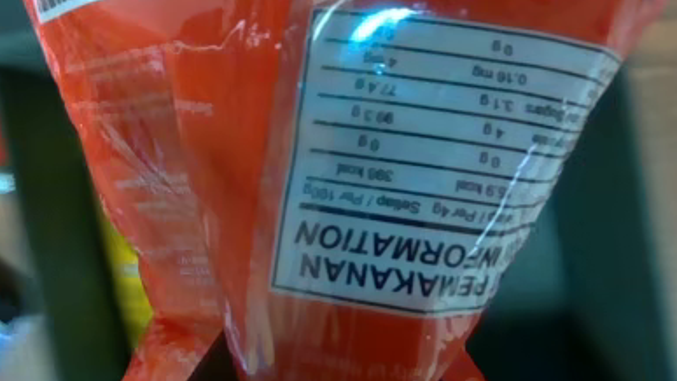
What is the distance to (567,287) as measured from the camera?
262mm

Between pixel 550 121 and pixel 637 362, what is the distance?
191mm

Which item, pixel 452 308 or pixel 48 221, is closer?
pixel 452 308

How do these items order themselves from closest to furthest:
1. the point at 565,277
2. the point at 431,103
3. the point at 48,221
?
1. the point at 431,103
2. the point at 48,221
3. the point at 565,277

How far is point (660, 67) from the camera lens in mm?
258

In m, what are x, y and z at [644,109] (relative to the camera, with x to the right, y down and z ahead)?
(0.137, -0.037, 0.259)

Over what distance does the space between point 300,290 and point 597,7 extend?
1.75 inches

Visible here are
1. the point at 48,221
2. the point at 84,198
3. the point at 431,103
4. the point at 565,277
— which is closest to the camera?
the point at 431,103

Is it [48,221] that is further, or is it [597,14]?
[48,221]

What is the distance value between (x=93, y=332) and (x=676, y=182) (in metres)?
0.255

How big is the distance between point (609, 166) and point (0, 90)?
0.667 feet

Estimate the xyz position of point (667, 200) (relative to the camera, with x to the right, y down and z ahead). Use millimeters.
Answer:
(149, 4, 265)

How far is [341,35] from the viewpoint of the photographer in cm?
6.1

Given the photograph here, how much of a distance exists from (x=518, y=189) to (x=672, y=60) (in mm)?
243

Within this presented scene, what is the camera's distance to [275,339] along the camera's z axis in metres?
0.063

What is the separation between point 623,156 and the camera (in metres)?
0.196

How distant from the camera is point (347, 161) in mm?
60

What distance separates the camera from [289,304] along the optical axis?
0.203 feet

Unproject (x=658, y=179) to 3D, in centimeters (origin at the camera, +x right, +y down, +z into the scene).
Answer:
(14.5, -0.6, 26.3)

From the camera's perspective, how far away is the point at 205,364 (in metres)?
0.076

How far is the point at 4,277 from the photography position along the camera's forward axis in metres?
0.245

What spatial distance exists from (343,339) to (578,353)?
23.6 cm

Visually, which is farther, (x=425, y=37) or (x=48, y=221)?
(x=48, y=221)
